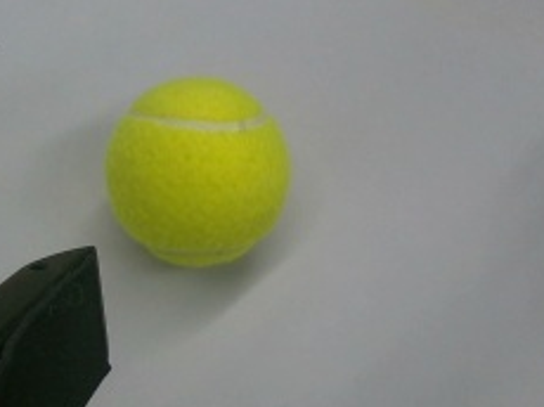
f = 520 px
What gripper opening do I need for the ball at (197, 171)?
It measures about 6.1 cm.
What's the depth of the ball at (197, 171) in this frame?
15.8 cm from the camera.
